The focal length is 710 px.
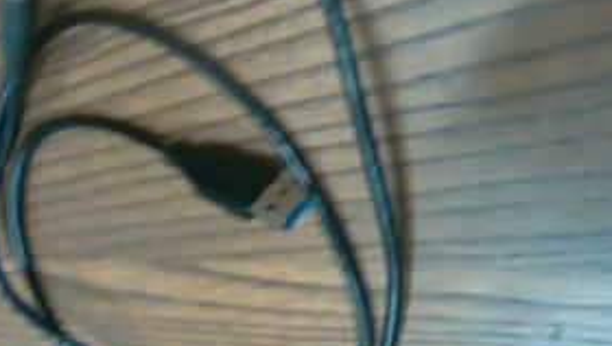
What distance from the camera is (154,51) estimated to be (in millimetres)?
215

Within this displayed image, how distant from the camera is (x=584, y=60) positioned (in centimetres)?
16.2

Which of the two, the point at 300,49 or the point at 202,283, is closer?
the point at 300,49

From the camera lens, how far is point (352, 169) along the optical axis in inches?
7.89

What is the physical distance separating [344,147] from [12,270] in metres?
0.158

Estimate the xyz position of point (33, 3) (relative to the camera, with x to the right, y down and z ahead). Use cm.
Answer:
(-8.5, -5.3, 22.8)

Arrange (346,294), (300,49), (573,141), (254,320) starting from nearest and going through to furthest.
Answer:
(573,141) < (300,49) < (346,294) < (254,320)

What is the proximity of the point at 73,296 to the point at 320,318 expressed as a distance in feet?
0.343

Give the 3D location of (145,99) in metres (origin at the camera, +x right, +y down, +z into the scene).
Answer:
(-0.049, -0.023, 0.223)

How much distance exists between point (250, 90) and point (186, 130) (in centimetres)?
2.8

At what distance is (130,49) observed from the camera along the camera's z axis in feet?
0.718

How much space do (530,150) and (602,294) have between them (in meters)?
0.044

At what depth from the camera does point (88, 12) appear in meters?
0.220

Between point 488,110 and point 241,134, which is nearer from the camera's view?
point 488,110

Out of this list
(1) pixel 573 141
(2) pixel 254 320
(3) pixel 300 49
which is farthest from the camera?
(2) pixel 254 320

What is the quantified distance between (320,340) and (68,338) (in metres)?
0.112

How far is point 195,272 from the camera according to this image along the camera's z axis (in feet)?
0.793

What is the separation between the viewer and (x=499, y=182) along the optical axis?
18.3 cm

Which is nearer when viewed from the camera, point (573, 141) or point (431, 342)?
point (573, 141)

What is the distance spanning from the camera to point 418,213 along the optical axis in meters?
0.197

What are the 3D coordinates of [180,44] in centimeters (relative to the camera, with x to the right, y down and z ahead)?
(-3.6, -3.7, 21.0)

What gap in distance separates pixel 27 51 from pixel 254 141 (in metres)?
0.084

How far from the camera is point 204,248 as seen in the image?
0.236m
